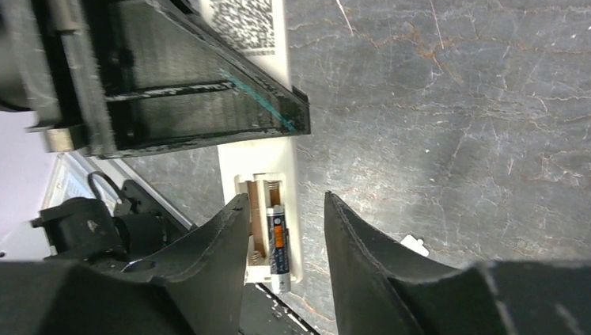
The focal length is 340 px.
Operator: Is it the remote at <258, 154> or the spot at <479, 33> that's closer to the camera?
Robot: The remote at <258, 154> is closer to the camera.
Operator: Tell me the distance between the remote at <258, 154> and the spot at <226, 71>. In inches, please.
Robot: They're about 1.6 inches apart.
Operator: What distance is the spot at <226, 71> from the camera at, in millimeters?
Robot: Maybe 139 millimeters.
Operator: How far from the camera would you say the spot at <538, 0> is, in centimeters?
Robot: Approximately 27.0 centimeters.
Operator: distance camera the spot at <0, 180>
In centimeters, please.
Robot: Depth: 58.0 centimeters.
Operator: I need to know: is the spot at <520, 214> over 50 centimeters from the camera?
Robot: no
